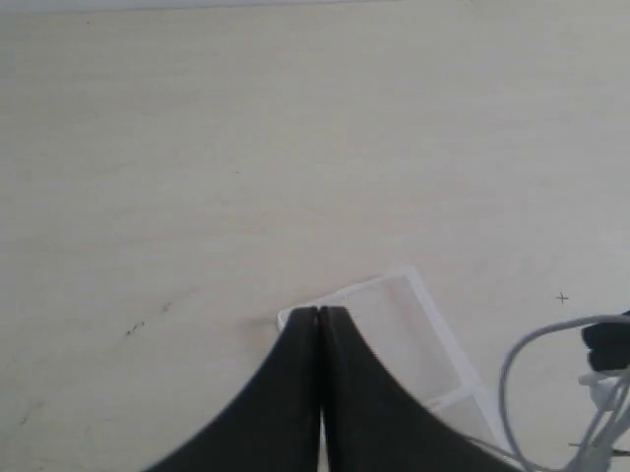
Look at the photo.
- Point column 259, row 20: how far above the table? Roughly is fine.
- 0 cm.
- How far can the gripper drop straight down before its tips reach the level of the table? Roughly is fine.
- 22 cm.
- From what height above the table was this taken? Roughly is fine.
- 34 cm.
